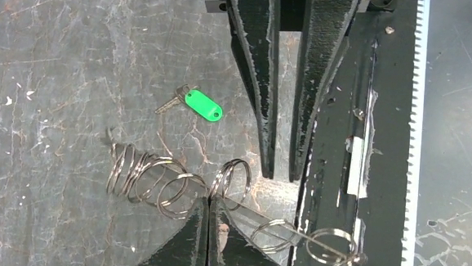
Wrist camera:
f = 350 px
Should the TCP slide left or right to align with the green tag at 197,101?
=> The side of the gripper that the green tag at 197,101 is on is the left.
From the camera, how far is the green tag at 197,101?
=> The green tag at 197,101 is at a depth of 0.414 metres.
